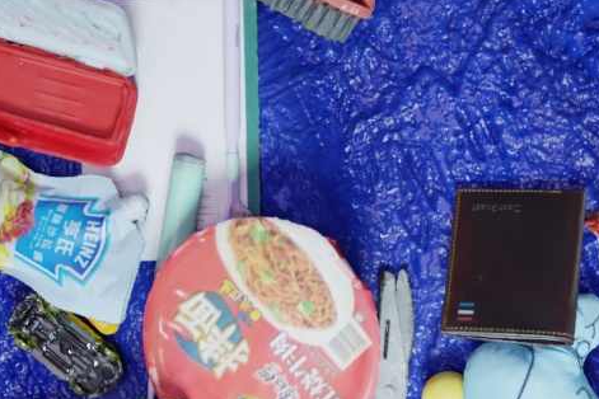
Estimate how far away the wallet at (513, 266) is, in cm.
85.3
